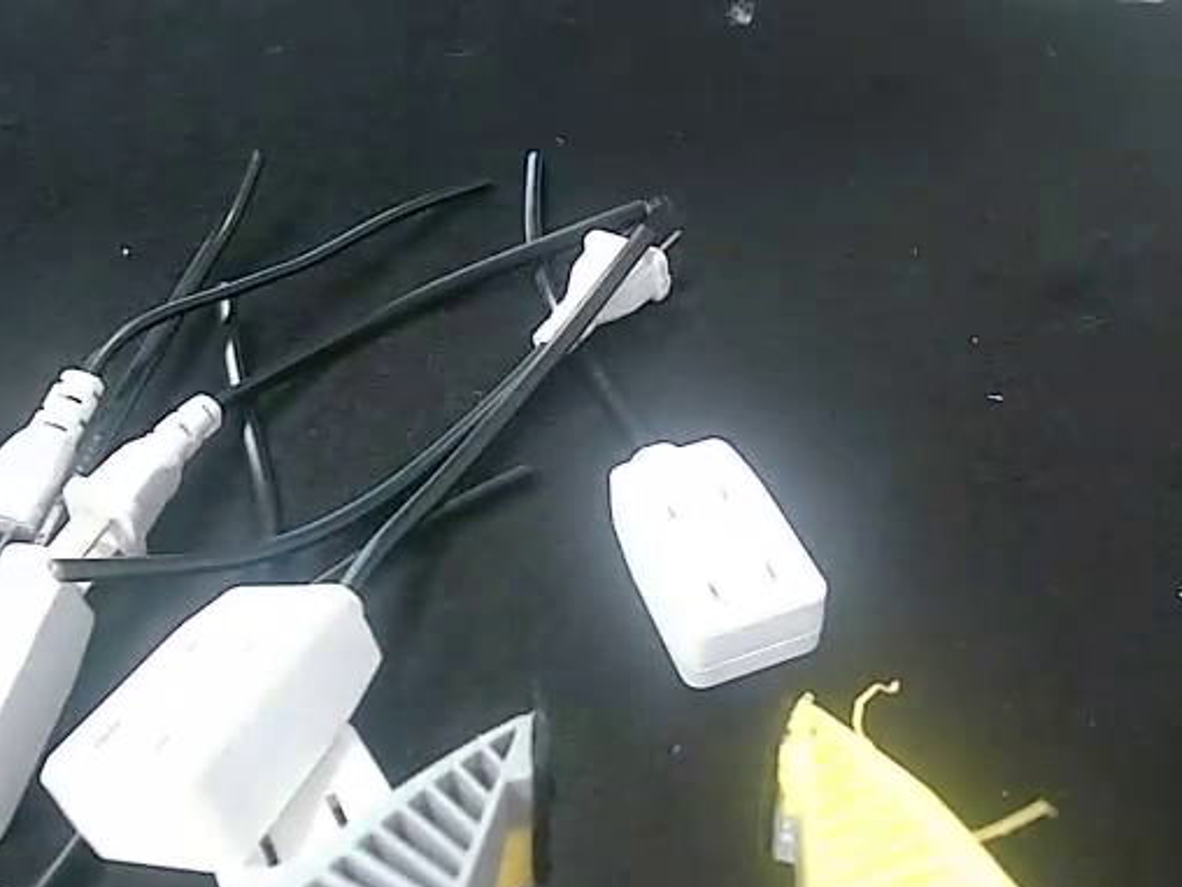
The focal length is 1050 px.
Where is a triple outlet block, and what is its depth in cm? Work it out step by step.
Pixel: (717, 559)
Edge pixels: (663, 443), (769, 666)
Apparent size = sqrt((769 - 663)^2 + (666 - 443)^2) = 247 px
Real size ≈ 5.3 cm
Distance = focal length * real size / apparent size = 1050 * 5.3 / 247 = 22.5 cm
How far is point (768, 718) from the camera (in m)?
0.210
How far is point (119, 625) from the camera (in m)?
0.220
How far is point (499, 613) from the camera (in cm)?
22.3
